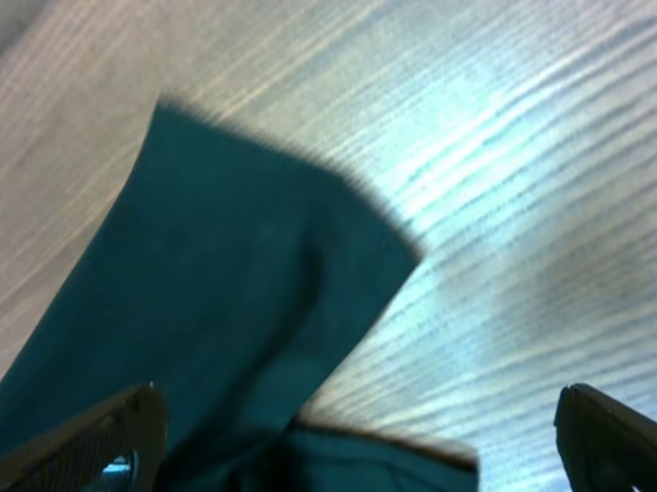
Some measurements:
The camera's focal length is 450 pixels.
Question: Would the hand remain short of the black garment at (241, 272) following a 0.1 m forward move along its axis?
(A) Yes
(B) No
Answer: A

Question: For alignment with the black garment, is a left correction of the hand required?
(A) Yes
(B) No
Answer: A

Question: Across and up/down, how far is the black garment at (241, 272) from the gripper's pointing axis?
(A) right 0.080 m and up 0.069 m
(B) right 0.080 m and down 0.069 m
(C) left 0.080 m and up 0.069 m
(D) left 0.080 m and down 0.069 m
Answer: D

